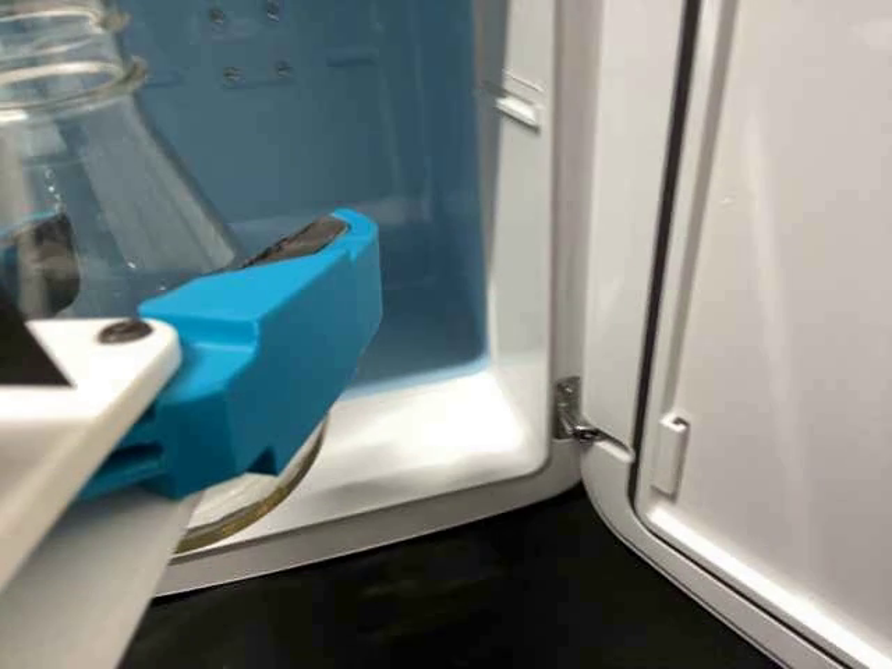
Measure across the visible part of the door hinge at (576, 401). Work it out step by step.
True size ≈ 2.7 cm
Opposite edges: (576, 377), (576, 439)
Size in the image = 439 − 377 = 62 px
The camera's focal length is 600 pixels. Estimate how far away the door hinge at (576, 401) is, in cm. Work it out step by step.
Distance = focal length × true size / size in the image = 600 × 2.7 / 62 = 26.1 cm
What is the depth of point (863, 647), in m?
0.20
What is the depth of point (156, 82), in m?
0.34
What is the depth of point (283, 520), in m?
0.28
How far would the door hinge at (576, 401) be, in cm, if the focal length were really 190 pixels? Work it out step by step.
Distance = focal length × true size / size in the image = 190 × 2.7 / 62 = 8.3 cm
